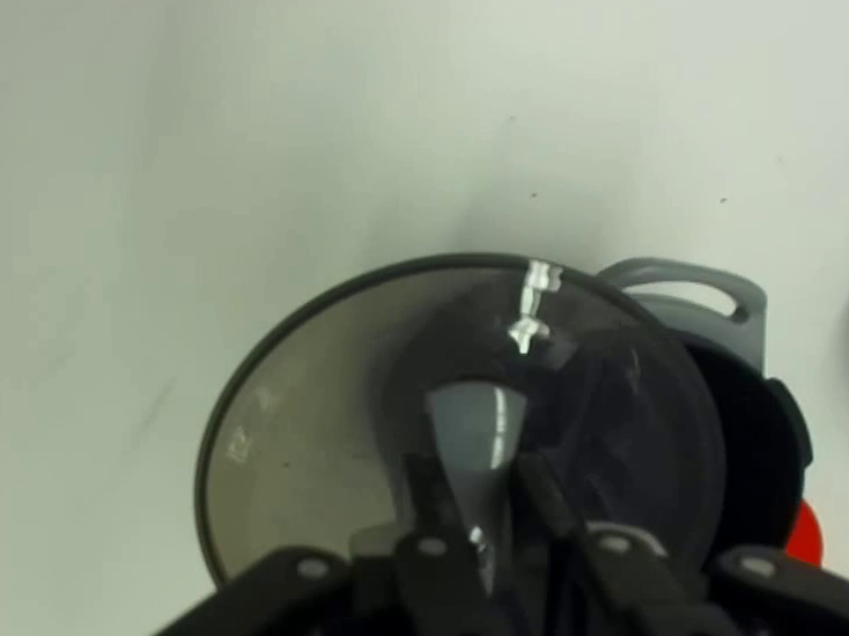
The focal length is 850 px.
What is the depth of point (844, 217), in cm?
29.7
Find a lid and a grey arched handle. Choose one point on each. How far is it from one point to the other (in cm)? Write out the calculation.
Lid: pixel (473, 360), depth ≈ 17.8 cm
Grey arched handle: pixel (736, 331), depth ≈ 22.9 cm
Offset in the image plane ≈ 8.1 cm
Depth offset = 22.9 - 17.8 = 5.1 cm
Distance = sqrt(offset in the image plane^2 + depth offset^2) = sqrt(8.1^2 + 5.1^2) = 9.6 cm
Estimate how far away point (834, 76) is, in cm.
27.7
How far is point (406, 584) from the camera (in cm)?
11.6
